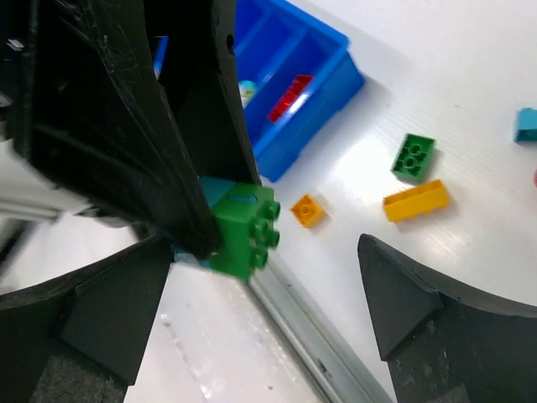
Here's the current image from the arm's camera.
1. If the green brick located at (x=413, y=159) were moved to the opposite side of the gripper, would it then be to the right of the gripper from the camera's view?
No
2. Sweeping a sheet leftward across the whole view, which ends up covered first: the small orange brick located at (x=306, y=210) or the green brick located at (x=413, y=159)?
The green brick
